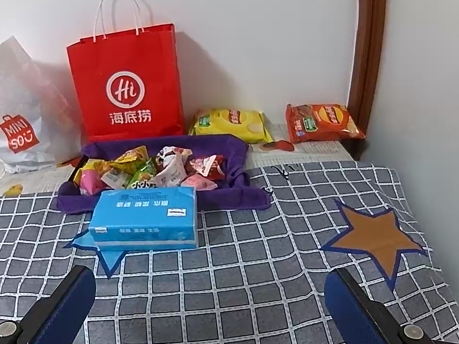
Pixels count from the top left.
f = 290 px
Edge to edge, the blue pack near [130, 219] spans 9.3cm.
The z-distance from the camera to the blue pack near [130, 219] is 39.8cm.
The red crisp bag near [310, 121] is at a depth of 66.7cm.
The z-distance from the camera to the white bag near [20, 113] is 52.3cm.
